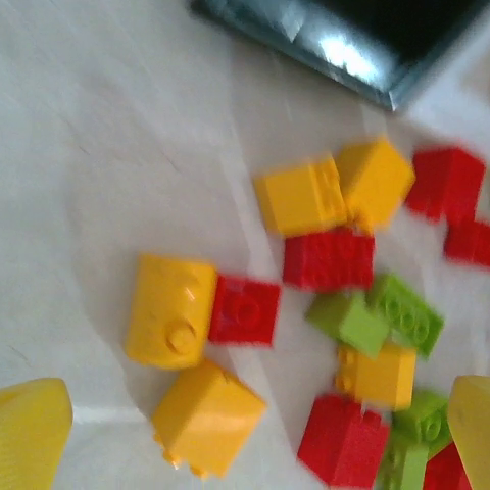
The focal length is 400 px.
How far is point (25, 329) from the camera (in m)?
0.164
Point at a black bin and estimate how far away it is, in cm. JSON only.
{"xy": [363, 35], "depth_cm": 18.0}
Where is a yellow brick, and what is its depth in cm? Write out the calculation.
Location: (205, 413)
Opposite edges: (165, 395), (242, 445)
Apparent size = sqrt((242 - 165)^2 + (445 - 395)^2) = 92 px
Physical size: about 4.2 cm
Distance = focal length * physical size / apparent size = 400 * 4.2 / 92 = 18.3 cm
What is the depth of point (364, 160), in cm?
20.5
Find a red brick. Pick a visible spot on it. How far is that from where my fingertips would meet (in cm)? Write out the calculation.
Where the fingertips would meet: at (258, 397), depth: about 9.3 cm
Red brick: at (343, 440), depth: about 21.1 cm
Forward = object depth - fingertip depth = 21.1 - 9.3 = 11.8 cm
Right of the fingertips: about 4.6 cm
Down from the fingertips: about 6.8 cm
Total distance = sqrt(forward^2 + right^2 + down^2) = sqrt(11.8^2 + 4.6^2 + 6.8^2) = 14.4 cm
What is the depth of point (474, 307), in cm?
30.3
